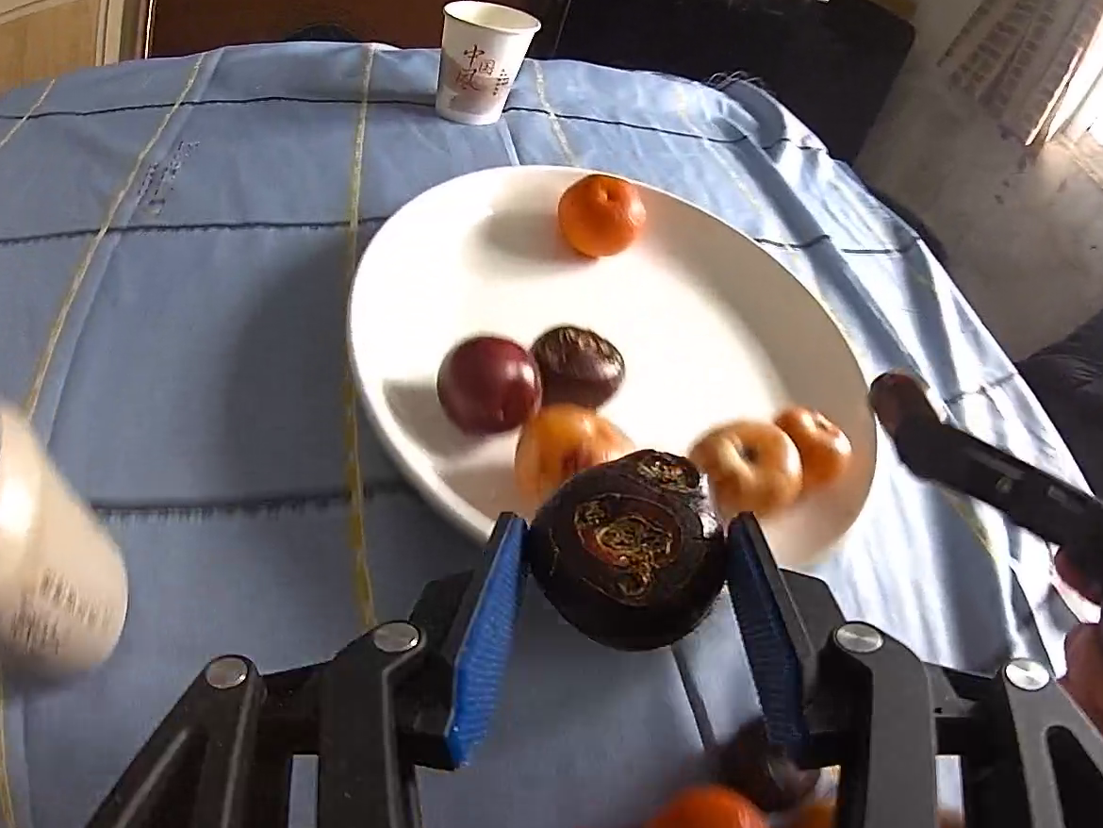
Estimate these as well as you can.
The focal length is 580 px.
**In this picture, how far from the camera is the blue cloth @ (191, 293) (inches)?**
8.6 in

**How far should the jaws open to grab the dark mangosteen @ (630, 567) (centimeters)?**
3.9 cm

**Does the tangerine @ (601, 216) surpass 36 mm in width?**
Yes

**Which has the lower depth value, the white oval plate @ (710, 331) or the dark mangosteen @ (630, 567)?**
The dark mangosteen

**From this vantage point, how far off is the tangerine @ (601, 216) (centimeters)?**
29.7 cm

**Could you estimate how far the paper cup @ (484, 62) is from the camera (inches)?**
14.0 in

